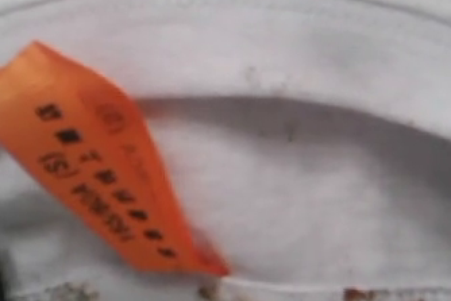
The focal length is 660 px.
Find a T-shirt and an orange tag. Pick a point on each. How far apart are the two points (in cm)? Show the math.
T-shirt: pixel (393, 30), depth ≈ 11.2 cm
Orange tag: pixel (96, 118), depth ≈ 10.5 cm
Offset across the image ≈ 5.1 cm
Depth offset = 11.2 - 10.5 = 0.7 cm
Total distance = √(offset across the image² + depth offset²) = √(5.1² + 0.7²) = 5.1 cm
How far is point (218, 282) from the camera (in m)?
0.128
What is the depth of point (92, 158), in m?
0.108
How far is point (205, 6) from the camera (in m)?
0.113
